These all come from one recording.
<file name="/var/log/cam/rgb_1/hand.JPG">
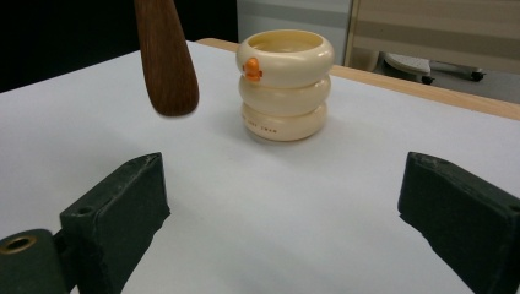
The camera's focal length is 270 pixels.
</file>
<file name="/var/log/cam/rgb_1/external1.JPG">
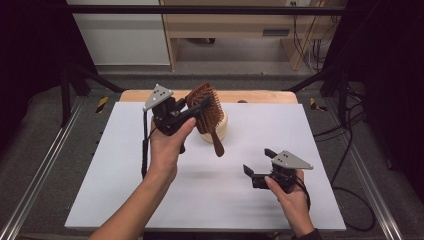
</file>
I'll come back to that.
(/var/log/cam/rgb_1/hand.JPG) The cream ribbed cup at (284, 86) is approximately 3.8 in in width.
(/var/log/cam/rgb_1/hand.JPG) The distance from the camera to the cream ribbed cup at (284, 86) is 10.1 in.
